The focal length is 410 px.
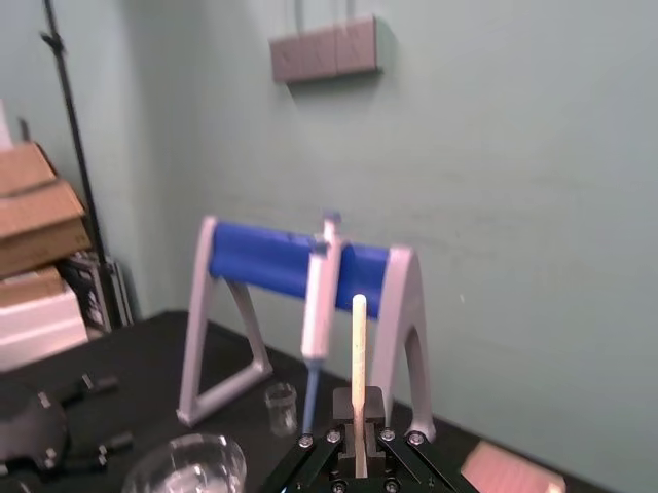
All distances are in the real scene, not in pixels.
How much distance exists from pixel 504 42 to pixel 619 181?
10.80 inches

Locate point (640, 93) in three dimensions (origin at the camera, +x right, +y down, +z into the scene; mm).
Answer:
(419, -218, 548)

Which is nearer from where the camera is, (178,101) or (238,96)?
(238,96)

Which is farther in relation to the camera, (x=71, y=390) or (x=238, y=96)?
(x=238, y=96)

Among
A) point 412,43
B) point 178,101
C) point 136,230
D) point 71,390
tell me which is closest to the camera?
point 71,390

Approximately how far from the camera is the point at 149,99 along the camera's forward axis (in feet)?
4.13

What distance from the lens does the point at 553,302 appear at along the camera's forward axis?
0.68 meters

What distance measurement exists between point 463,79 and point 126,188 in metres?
1.28

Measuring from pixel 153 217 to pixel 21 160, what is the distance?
0.61 meters

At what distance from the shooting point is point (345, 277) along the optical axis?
16.29 inches

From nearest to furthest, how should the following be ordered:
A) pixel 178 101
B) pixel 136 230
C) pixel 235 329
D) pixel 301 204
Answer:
pixel 301 204 → pixel 178 101 → pixel 235 329 → pixel 136 230

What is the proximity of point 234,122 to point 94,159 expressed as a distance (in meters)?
0.89

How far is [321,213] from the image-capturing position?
947 mm

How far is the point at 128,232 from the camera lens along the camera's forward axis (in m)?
1.58

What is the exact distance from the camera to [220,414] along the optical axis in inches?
22.60

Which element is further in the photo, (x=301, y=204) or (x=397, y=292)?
(x=301, y=204)

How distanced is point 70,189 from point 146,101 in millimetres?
641

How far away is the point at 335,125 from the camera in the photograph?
33.88 inches

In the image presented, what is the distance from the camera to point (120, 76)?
4.354ft

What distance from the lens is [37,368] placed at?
69.6 centimetres

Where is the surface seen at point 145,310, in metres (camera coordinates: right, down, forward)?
(-0.778, 0.240, 1.672)

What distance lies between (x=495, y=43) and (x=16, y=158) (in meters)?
1.71

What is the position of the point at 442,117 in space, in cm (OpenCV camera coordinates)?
(19.5, -24.2, 71.9)
